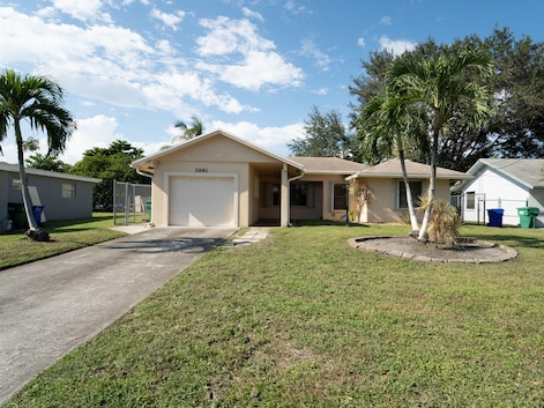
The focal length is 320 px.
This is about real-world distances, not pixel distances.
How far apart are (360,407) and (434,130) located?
7.85 metres

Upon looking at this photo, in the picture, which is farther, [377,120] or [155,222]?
[155,222]

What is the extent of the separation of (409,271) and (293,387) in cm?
461

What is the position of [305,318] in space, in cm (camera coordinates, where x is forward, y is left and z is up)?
(399, -42, -140)

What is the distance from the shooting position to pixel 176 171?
13.8m

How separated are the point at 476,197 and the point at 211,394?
73.1ft

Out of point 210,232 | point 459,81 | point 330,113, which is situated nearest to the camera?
point 459,81

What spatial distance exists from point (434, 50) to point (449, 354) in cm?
2933

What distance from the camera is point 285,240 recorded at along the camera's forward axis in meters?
10.1

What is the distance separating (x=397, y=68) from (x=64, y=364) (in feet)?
29.7

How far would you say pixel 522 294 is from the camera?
16.1 feet

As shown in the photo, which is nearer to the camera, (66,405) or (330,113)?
(66,405)

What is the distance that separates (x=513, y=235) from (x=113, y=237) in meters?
14.7

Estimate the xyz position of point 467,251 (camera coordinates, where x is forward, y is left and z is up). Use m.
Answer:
(8.26, -5.17, -1.25)

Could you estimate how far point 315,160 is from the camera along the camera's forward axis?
795 inches

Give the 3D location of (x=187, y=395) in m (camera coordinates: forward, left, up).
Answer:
(2.53, 0.63, -1.45)

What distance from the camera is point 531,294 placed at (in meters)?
4.92

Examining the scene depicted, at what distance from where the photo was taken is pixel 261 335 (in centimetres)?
356

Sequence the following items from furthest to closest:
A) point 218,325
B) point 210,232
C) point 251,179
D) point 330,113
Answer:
1. point 330,113
2. point 251,179
3. point 210,232
4. point 218,325

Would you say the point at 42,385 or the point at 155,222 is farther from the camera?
the point at 155,222

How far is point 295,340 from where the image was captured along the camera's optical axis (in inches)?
135

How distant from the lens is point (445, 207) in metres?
8.90

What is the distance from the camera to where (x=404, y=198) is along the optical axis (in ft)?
54.7
